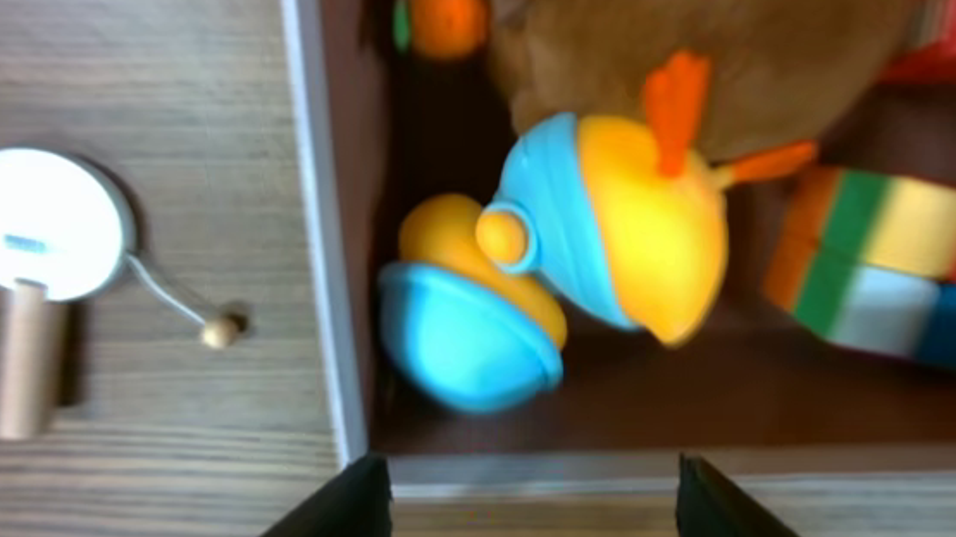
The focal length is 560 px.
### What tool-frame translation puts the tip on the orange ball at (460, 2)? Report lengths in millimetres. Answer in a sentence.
The fingertips need to go 19 mm to the left, 74 mm up and 93 mm forward.

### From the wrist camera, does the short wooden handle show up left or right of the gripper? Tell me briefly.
Going by the photo, left.

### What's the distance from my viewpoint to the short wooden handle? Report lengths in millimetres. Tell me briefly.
Estimated at 188 mm.

